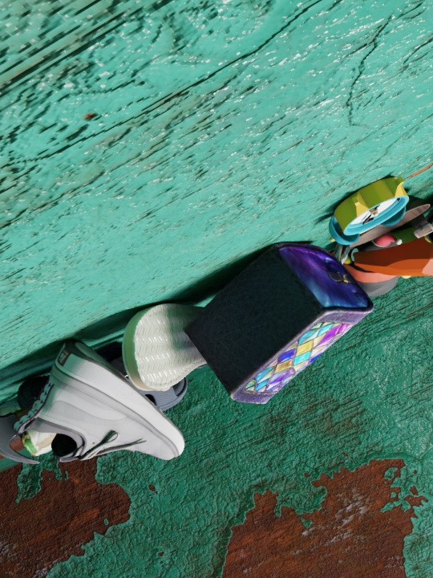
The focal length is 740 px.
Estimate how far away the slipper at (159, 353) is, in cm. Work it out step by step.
Edges: (163, 303), (162, 390)
Actual span parallel to the image plane ≈ 11.5 cm
Span in the image = √((163 − 162)² + (390 − 303)²) = 87 px
Distance from the camera = focal length × actual span / span in the image = 740 × 11.5 / 87 = 97.8 cm
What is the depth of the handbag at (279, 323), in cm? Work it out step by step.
Edges: (214, 373), (340, 263)
Actual span parallel to the image plane ≈ 22.6 cm
Span in the image = √((340 − 214)² + (373 − 263)²) = 167 px
Distance from the camera = focal length × actual span / span in the image = 740 × 22.6 / 167 = 100.1 cm
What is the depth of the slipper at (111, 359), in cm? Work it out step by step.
Edges: (24, 380), (188, 383)
Actual span parallel to the image plane ≈ 23.8 cm
Span in the image = √((188 − 24)² + (383 − 380)²) = 164 px
Distance from the camera = focal length × actual span / span in the image = 740 × 23.8 / 164 = 107.4 cm
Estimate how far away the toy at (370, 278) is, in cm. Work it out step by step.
Edges: (344, 265), (393, 238)
Actual span parallel to the image plane ≈ 8.8 cm
Span in the image = √((393 − 344)² + (265 − 238)²) = 56 px
Distance from the camera = focal length × actual span / span in the image = 740 × 8.8 / 56 = 116.3 cm
